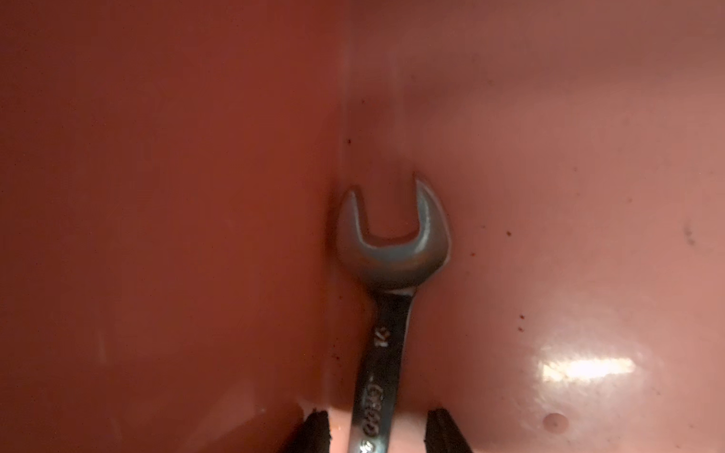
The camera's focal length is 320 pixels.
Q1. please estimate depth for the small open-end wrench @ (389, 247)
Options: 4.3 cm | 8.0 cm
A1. 8.0 cm

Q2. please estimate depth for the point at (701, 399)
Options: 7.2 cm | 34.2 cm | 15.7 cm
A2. 7.2 cm

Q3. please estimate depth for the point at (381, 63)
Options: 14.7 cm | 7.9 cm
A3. 7.9 cm

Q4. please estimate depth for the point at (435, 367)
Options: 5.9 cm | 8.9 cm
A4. 8.9 cm

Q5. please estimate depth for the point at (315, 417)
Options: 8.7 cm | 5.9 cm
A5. 8.7 cm

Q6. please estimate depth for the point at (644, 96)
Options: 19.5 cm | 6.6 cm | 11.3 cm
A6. 6.6 cm

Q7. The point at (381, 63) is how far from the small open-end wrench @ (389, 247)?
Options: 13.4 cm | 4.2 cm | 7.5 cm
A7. 4.2 cm

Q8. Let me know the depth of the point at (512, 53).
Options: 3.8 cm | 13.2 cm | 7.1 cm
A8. 7.1 cm

